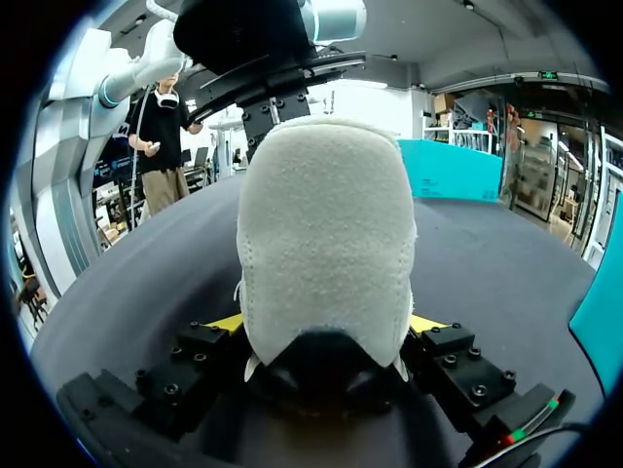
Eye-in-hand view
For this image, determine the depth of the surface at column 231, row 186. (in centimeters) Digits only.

61.5

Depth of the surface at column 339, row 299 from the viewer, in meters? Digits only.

0.060

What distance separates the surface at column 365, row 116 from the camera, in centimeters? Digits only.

417.7

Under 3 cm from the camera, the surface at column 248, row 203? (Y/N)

N.

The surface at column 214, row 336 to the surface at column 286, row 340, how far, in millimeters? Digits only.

32

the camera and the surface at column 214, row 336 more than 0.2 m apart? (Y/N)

N.

